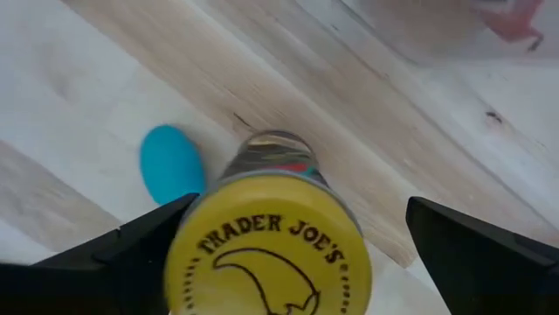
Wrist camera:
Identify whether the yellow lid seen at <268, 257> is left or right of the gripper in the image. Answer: left
